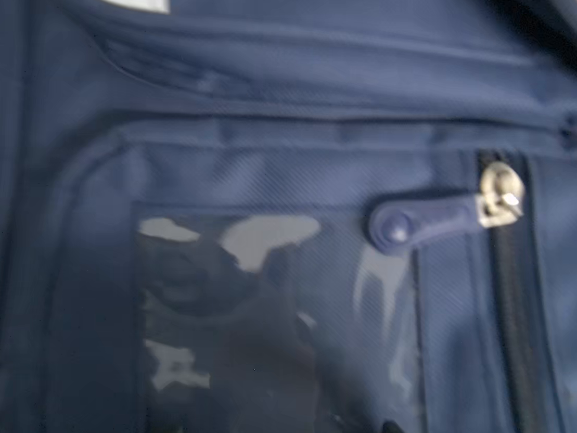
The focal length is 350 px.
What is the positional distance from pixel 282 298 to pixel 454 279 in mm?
46

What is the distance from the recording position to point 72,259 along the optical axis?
0.088 meters

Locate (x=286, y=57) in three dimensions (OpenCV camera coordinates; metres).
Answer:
(-0.001, -0.037, 0.090)

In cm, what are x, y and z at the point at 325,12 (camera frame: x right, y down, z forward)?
(0.9, -4.7, 9.2)

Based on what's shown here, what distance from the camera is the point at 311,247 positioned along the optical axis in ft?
0.302

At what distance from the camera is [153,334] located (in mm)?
88

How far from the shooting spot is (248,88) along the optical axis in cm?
9.4

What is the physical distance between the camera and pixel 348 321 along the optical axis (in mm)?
91

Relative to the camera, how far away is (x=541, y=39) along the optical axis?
10.4cm

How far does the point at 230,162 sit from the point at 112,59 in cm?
4.1

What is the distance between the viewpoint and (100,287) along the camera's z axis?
3.47 inches

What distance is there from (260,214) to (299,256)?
0.014 metres

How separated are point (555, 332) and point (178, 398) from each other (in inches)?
3.94

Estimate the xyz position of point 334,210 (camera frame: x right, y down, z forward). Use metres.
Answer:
(0.012, -0.001, 0.093)

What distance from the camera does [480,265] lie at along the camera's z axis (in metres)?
0.095

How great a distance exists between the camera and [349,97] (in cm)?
9.5

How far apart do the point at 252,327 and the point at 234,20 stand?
7.2cm
